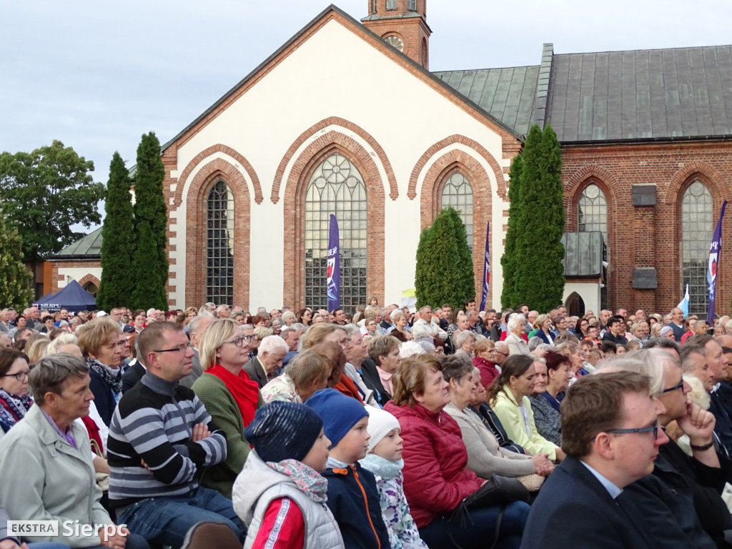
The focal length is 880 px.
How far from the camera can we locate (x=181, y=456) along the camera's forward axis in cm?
570

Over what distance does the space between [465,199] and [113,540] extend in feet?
81.6

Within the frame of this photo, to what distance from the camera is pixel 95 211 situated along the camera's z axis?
55.0m

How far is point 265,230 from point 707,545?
2655 centimetres

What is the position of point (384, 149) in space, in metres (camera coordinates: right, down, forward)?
(0.61, -4.19, 29.34)

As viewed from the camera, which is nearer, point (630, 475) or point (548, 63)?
point (630, 475)

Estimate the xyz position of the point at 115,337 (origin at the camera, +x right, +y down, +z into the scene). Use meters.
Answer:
(-2.08, 0.53, 7.29)

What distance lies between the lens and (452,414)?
7.02 m

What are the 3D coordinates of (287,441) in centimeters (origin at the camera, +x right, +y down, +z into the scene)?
(-35, 74, 390)

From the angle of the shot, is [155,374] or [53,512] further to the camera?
[155,374]

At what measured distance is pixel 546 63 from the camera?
3422 centimetres

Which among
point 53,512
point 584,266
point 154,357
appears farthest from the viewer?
point 584,266

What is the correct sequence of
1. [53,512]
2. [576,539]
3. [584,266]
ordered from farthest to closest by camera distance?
[584,266] → [53,512] → [576,539]

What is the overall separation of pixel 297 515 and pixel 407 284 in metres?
25.7

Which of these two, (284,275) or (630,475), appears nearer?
(630,475)

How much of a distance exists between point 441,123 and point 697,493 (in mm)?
24591

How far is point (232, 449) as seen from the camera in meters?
6.44

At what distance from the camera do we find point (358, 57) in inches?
1161

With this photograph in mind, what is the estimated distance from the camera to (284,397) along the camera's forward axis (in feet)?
22.5

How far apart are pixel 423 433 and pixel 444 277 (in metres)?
20.0

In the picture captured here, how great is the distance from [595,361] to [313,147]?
1912 cm

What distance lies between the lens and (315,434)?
397 centimetres

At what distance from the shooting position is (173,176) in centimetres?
3058
